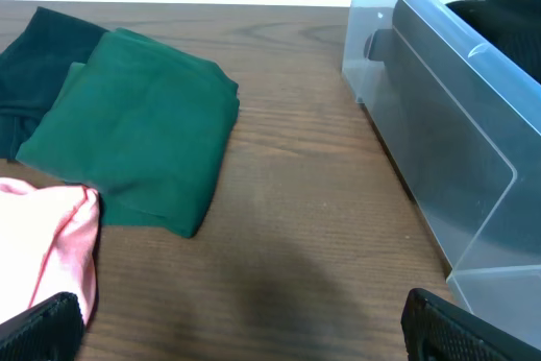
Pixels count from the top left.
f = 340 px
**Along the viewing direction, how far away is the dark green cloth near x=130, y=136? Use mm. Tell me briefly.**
The dark green cloth near x=130, y=136 appears at a camera distance of 238 millimetres.

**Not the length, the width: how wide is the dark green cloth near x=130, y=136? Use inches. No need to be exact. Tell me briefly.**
Measured across, the dark green cloth near x=130, y=136 comes to 5 inches.

